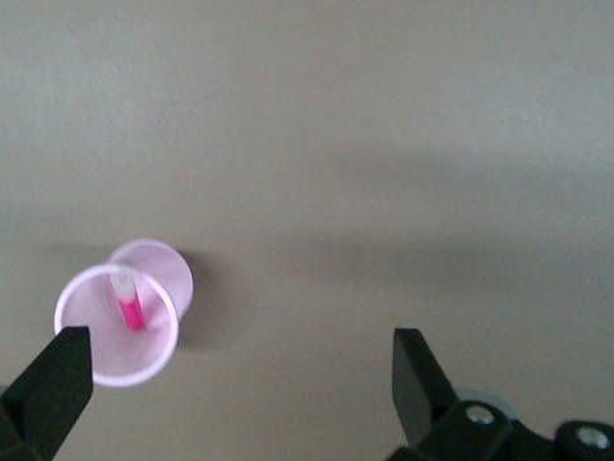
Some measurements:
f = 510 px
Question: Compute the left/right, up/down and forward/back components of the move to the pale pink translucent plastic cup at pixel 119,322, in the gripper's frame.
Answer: left: 12.9 centimeters, down: 10.4 centimeters, forward: 28.5 centimeters

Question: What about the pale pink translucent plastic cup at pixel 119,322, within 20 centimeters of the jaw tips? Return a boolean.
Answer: false

